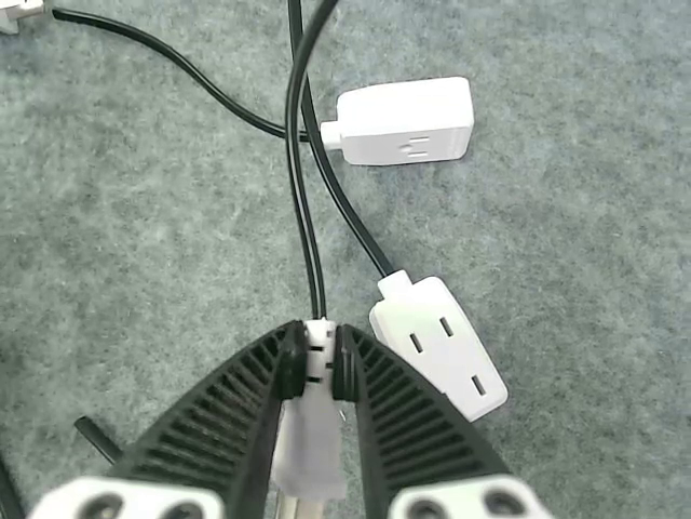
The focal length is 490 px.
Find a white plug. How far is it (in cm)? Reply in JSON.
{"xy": [418, 319], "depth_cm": 17.1}
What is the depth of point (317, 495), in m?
0.125
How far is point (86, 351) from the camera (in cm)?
17.8
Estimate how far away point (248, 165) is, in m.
0.201
